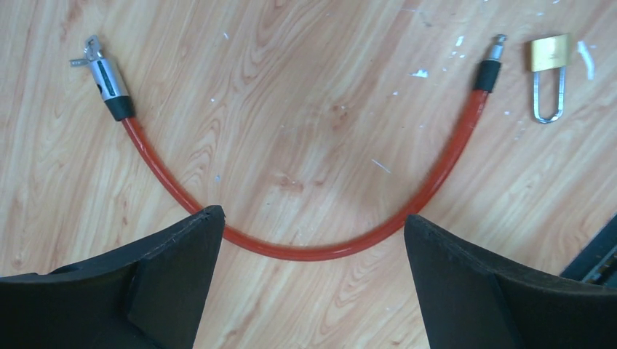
How far in the gripper's pointing direction does the small brass padlock at x=551, y=49 lie beyond the fingertips?
1) 83 mm 2) 170 mm
Answer:
2
Estimate how far the small brass padlock at x=551, y=49 sits to the left or right of the gripper tips.
1) 195 mm to the left 2) 195 mm to the right
Answer:
2
